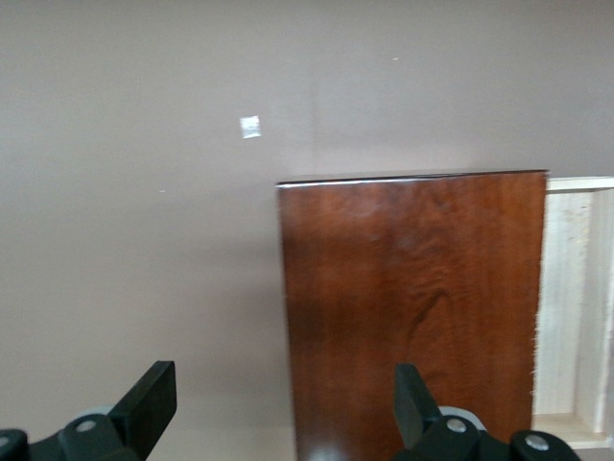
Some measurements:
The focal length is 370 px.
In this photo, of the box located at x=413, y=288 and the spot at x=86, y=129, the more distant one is the spot at x=86, y=129.
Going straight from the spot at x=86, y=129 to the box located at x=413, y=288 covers 515 mm.
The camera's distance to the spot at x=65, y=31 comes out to 525 mm.
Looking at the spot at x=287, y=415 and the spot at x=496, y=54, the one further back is the spot at x=287, y=415.
